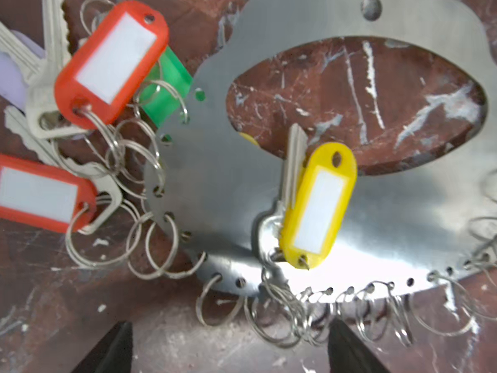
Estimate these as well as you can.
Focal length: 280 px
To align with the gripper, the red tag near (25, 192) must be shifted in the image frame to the right.
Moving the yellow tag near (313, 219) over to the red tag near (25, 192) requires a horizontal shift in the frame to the left.
